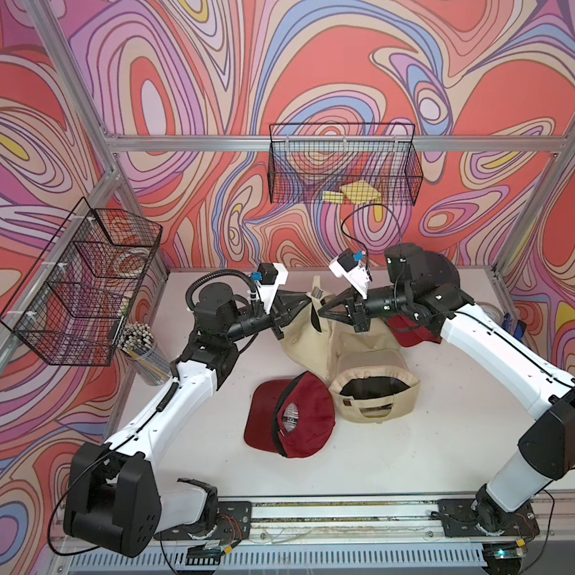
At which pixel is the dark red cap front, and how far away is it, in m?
(295, 417), 0.890 m
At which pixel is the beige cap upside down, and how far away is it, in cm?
(367, 386), 89.2 cm
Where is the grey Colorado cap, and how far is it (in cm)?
(424, 268), 60.3 cm
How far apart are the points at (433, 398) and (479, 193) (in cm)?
61.8
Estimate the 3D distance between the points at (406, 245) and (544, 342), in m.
0.690
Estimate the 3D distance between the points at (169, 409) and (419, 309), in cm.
40.8
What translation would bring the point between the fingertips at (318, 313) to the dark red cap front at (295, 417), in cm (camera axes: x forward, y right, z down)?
17.8, -5.8, 27.0
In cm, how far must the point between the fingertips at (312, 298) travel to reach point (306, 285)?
3.4
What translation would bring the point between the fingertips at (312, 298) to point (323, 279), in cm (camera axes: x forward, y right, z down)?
-5.6, 2.0, -3.5
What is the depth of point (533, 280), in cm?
109.1
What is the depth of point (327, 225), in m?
1.143
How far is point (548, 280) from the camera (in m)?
1.012
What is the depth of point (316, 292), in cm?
70.3
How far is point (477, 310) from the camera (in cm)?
55.5
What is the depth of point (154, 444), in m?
0.442
